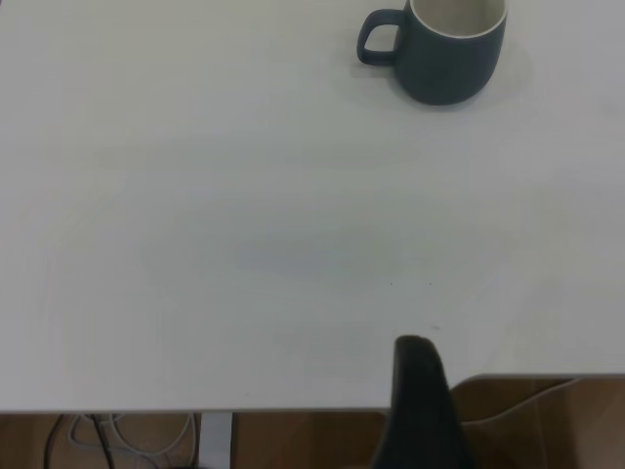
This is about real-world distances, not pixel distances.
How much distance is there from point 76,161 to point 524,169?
0.397 metres

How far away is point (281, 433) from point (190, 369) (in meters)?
0.904

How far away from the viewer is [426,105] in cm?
55.9

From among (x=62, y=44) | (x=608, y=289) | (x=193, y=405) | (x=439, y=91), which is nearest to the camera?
(x=193, y=405)

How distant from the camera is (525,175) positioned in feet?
1.730

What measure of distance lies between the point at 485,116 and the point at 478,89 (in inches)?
1.04

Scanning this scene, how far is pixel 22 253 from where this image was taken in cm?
50.3

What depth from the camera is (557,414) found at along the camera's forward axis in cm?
131.0

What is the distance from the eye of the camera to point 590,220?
0.509 meters

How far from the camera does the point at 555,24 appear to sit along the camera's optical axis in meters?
0.595

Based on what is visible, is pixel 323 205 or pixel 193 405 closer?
pixel 193 405

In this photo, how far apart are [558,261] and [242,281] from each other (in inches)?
10.21

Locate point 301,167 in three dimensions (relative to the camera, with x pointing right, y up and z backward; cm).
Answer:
(-1.6, 6.6, -53.4)

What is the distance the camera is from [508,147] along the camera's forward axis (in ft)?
1.768

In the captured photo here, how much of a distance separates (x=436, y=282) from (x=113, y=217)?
10.96 inches

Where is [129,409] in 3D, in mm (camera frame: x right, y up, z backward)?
(-142, -127, -453)

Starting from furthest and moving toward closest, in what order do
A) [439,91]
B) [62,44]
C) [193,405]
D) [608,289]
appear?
[62,44]
[439,91]
[608,289]
[193,405]

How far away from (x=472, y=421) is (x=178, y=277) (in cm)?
99.6

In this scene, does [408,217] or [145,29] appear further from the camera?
[145,29]

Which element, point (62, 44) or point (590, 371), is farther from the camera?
point (62, 44)

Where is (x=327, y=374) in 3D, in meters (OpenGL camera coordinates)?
(0.007, -0.102, -0.460)

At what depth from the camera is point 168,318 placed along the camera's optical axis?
18.90 inches

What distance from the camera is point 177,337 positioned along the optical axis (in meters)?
0.474
